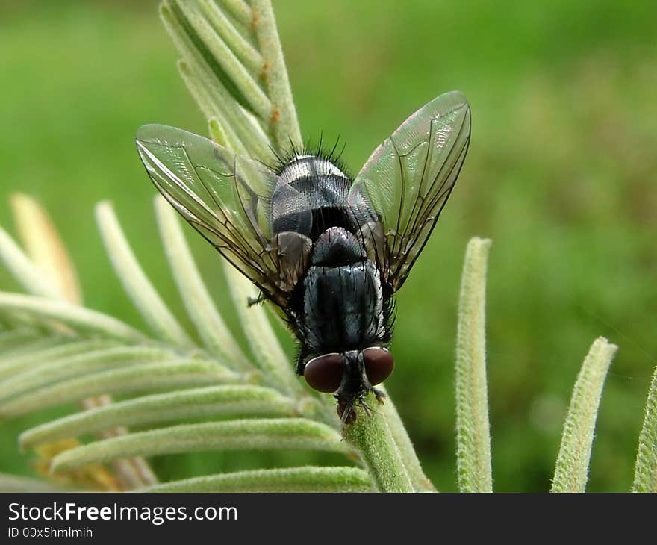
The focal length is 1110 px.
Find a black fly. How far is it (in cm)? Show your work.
Position in the image: (322, 232)
Endpoints: (139, 154), (410, 266)
Size in the image = √((410 − 139)² + (266 − 154)²) = 293 px
Physical size ≈ 1.2 cm
Distance = focal length × physical size ÷ size in the image = 1110 × 1.2 ÷ 293 = 4.5 cm
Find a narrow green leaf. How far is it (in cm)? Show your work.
Position in the image: (208, 440)
Endpoints: (54, 458), (336, 431)
Size in the image = √((336 − 54)² + (458 − 431)²) = 283 px
Physical size ≈ 1.0 cm
Distance = focal length × physical size ÷ size in the image = 1110 × 1.0 ÷ 283 = 3.9 cm
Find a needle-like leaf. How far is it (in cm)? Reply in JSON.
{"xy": [582, 419], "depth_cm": 3.6}
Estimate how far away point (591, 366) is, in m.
0.04
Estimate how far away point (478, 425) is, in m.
0.04
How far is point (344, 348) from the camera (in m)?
0.04
